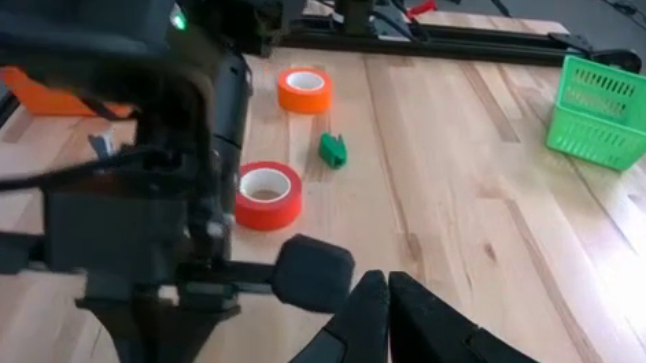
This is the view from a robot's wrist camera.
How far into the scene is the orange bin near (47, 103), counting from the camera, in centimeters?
42.7 centimeters
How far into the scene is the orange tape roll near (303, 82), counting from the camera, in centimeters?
50.9 centimeters
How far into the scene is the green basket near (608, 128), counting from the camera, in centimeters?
45.9 centimeters
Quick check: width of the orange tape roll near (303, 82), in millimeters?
60 millimeters
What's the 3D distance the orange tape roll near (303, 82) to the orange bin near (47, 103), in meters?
0.256 meters
